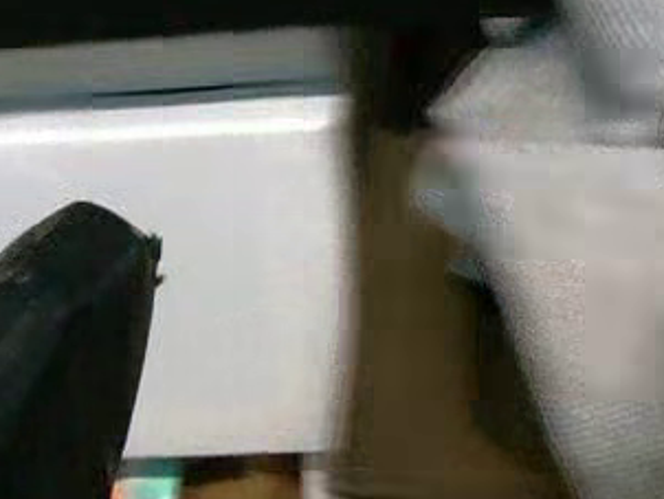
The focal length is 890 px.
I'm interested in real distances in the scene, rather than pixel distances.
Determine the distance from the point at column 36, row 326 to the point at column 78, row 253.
~0.014 metres
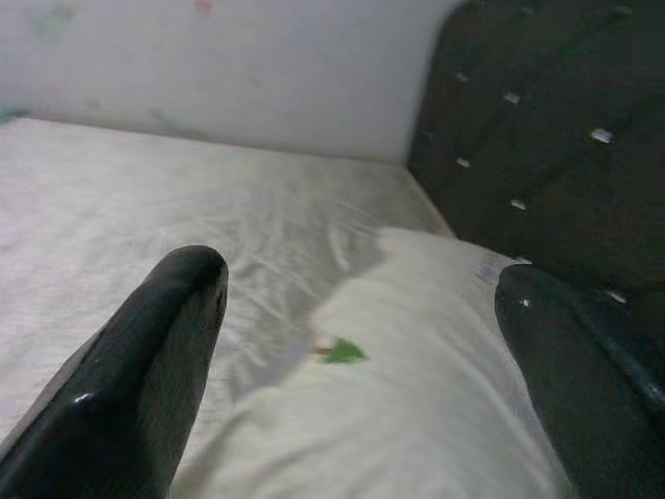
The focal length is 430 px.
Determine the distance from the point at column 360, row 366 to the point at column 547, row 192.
~0.513 metres
